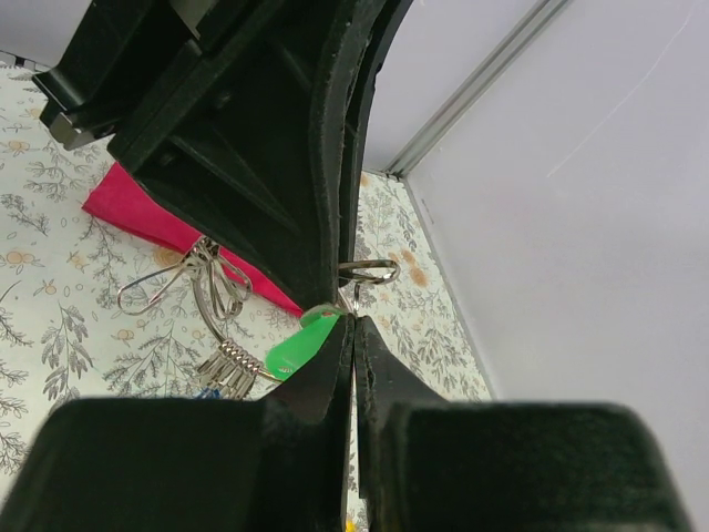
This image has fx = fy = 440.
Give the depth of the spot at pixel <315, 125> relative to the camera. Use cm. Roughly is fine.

11 cm.

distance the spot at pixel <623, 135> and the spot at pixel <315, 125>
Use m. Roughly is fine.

0.63 m.

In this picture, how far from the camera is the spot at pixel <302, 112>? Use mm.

116 mm.

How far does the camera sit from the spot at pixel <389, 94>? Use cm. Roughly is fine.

77 cm.

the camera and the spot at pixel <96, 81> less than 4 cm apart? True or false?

False.

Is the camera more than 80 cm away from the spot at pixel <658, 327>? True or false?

False.

